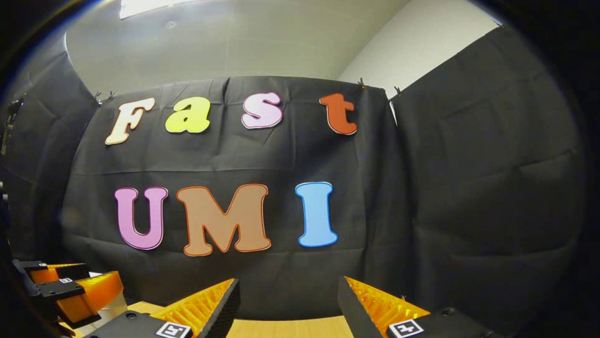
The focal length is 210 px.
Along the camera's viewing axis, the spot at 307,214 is 78cm out.
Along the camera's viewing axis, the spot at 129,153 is 71cm out.
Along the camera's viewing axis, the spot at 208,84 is 99cm out.
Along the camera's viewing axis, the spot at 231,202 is 75cm out.
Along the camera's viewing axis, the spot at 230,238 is 71cm out.
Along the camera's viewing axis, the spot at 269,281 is 67cm out.
